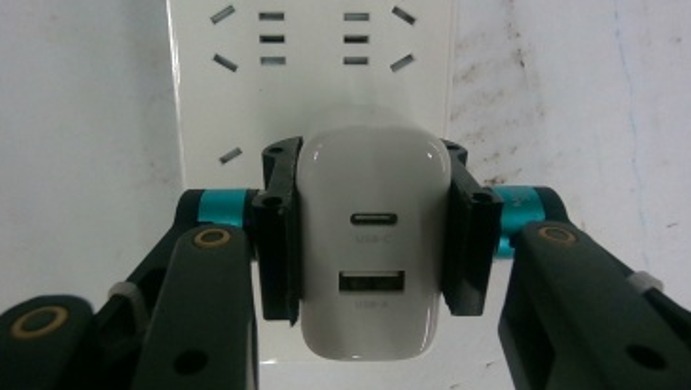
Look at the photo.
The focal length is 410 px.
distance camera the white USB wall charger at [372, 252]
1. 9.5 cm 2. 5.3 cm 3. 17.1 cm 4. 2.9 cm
1.
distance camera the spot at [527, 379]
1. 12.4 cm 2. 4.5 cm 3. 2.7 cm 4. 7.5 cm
4.
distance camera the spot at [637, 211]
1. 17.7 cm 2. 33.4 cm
1.
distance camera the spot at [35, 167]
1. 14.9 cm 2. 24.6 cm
1.
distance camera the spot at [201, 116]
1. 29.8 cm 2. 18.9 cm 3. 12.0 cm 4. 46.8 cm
3.
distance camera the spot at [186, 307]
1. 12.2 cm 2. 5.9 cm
2.
